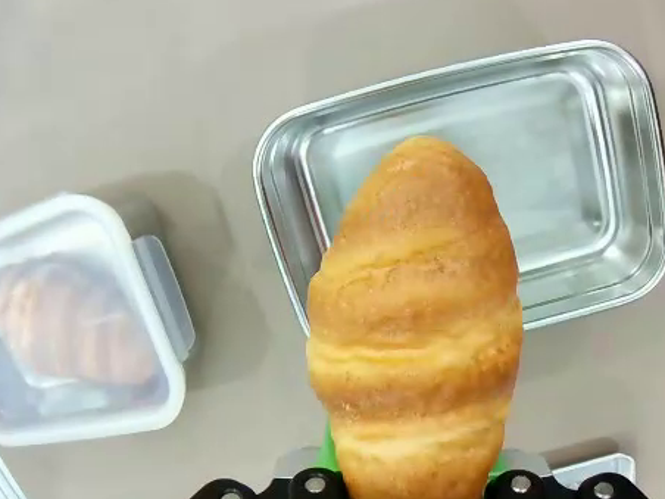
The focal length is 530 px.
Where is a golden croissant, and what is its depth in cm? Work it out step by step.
Location: (418, 349)
Edge pixels: (307, 347), (515, 379)
Span in pixels = √((515 − 307)² + (379 − 347)²) = 210 px
Actual span ≈ 4.4 cm
Depth = focal length × actual span / span in pixels = 530 × 4.4 / 210 = 11.1 cm
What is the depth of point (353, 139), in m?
0.275
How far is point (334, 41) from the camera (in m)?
0.260
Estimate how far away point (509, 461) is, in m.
0.113
